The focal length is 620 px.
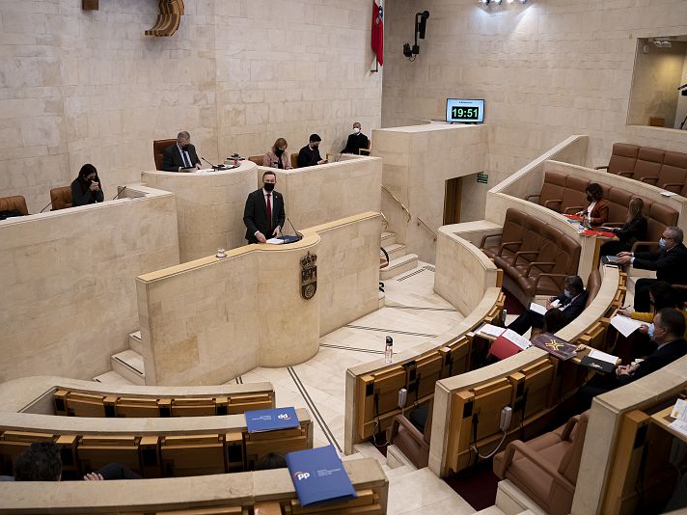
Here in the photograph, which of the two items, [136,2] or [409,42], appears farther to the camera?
[409,42]

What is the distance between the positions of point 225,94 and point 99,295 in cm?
536

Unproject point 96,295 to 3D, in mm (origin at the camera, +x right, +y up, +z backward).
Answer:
(-2926, -451, -7271)

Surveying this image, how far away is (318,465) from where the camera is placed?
329 centimetres

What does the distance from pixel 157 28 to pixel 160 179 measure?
3.03 meters

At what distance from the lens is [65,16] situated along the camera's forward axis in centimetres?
873

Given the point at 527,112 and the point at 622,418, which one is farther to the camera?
the point at 527,112

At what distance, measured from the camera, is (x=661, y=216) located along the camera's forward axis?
8.61 meters

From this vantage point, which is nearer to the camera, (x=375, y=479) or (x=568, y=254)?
(x=375, y=479)

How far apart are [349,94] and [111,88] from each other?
582 centimetres

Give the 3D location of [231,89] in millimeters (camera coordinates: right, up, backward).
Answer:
(-2085, 3123, -11420)

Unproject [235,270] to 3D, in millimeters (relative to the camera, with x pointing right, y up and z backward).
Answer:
(-1282, -155, -7338)

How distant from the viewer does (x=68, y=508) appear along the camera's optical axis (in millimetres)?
2846

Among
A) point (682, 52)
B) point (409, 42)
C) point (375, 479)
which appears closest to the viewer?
point (375, 479)

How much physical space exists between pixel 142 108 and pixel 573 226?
6.99 m

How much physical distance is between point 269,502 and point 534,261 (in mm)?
7264

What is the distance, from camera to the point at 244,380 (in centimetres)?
761

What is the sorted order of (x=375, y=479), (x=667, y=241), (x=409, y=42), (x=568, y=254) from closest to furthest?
(x=375, y=479)
(x=667, y=241)
(x=568, y=254)
(x=409, y=42)

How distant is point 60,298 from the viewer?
6891 mm

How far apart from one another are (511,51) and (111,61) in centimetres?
904

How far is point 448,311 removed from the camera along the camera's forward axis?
9.65 metres

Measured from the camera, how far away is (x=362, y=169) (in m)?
11.0

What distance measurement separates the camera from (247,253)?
7448mm
